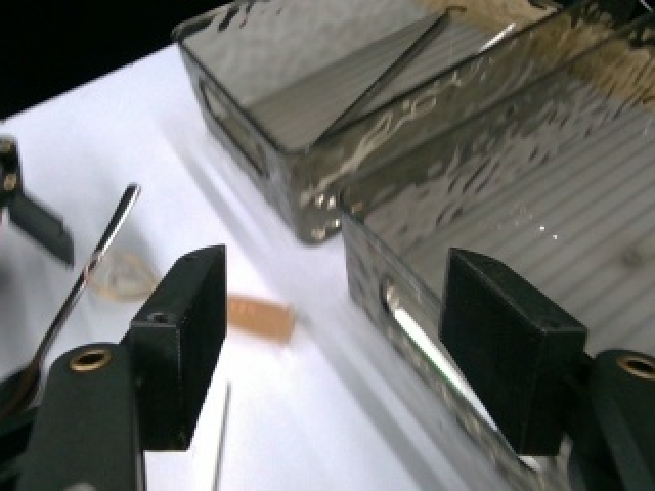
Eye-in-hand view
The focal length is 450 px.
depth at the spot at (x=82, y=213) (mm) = 301
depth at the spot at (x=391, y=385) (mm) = 213
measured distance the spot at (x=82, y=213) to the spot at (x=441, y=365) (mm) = 259
